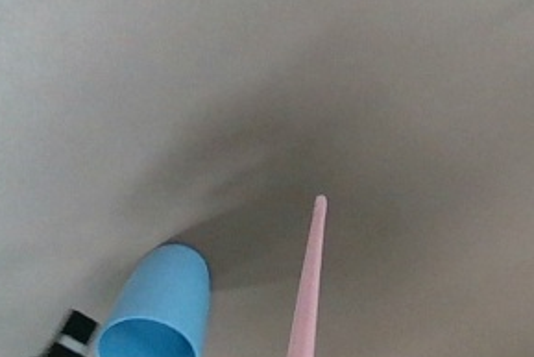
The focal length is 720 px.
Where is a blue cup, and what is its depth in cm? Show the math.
Position in the image: (143, 346)
Edges: (115, 309), (206, 327)
Span in pixels = √((206 − 115)² + (327 − 309)²) = 93 px
Physical span ≈ 6.7 cm
Depth = focal length × physical span / span in pixels = 720 × 6.7 / 93 = 51.9 cm
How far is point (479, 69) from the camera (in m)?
0.509
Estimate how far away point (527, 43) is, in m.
0.498
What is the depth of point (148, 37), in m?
0.506
